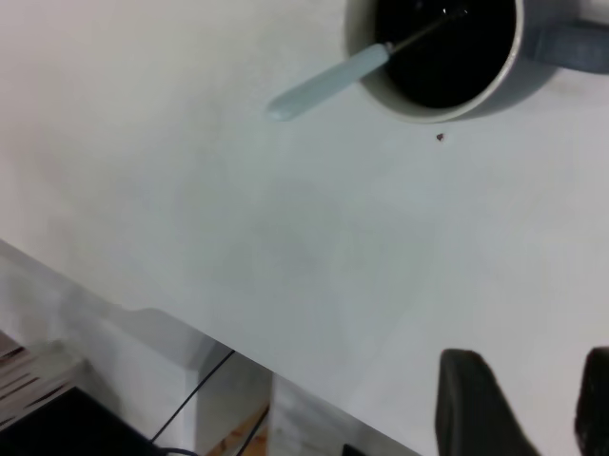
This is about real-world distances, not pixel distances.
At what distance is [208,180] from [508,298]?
24.7 cm

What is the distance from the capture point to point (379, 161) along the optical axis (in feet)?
1.243

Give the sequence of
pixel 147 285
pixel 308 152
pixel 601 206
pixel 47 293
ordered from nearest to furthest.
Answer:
1. pixel 601 206
2. pixel 308 152
3. pixel 147 285
4. pixel 47 293

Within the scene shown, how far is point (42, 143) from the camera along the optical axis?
58.6 centimetres

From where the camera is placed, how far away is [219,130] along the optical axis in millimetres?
447

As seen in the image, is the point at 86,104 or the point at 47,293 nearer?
the point at 86,104

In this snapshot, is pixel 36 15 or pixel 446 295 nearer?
pixel 446 295

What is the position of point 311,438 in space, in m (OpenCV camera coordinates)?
(0.018, 0.314, 0.887)

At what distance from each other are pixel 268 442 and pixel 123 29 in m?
0.702

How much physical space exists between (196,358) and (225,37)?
2.075 ft

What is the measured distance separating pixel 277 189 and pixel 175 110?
0.110 meters

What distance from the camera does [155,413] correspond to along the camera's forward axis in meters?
1.026

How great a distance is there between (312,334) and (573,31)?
0.299 metres

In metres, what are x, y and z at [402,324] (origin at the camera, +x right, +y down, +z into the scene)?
(0.073, 0.065, 0.413)

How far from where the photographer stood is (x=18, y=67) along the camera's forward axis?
1.857 ft

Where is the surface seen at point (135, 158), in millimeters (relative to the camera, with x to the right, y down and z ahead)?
(-145, -67, 514)

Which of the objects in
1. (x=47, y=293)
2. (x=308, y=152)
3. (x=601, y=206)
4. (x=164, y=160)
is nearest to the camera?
(x=601, y=206)

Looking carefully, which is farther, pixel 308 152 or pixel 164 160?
pixel 164 160

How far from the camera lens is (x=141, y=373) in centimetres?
100.7

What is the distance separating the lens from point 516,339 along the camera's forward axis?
0.368 metres

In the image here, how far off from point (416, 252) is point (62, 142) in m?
0.371

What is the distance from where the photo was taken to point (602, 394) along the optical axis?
116 mm

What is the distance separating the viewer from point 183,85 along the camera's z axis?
453 millimetres
